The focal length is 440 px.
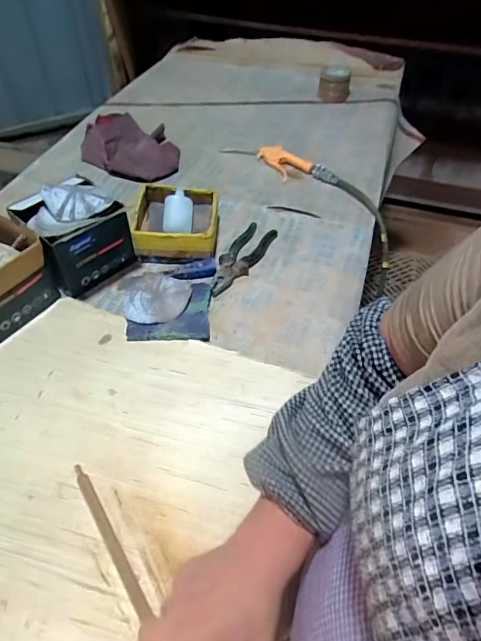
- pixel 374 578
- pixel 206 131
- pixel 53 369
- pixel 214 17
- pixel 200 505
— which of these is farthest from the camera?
pixel 214 17

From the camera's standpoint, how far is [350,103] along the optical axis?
109.2cm

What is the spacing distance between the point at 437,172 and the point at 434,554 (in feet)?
5.63

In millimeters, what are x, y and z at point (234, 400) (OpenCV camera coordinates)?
(-8, 105, 580)

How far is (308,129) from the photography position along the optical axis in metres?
0.99

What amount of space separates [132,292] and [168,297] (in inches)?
2.24

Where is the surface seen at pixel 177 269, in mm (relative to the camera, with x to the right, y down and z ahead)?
(-104, -85, 723)

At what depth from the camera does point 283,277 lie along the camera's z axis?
2.383 ft

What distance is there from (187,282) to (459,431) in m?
0.54

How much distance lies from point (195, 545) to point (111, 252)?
0.44m

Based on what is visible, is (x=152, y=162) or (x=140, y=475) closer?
(x=140, y=475)

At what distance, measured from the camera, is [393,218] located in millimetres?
1778

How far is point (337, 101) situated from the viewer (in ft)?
3.56

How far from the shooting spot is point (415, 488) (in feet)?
0.67

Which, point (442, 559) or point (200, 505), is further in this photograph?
point (200, 505)

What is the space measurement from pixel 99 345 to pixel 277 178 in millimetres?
508

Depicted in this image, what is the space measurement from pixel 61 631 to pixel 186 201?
61.9cm

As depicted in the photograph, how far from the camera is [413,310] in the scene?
30.3 centimetres

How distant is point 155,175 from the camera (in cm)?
87.4

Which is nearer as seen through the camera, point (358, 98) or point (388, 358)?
point (388, 358)

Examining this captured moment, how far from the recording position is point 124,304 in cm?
67.9

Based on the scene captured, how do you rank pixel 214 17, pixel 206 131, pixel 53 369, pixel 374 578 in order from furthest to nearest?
pixel 214 17
pixel 206 131
pixel 53 369
pixel 374 578

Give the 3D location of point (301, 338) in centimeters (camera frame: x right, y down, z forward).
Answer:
(8.9, 2.6, 64.6)
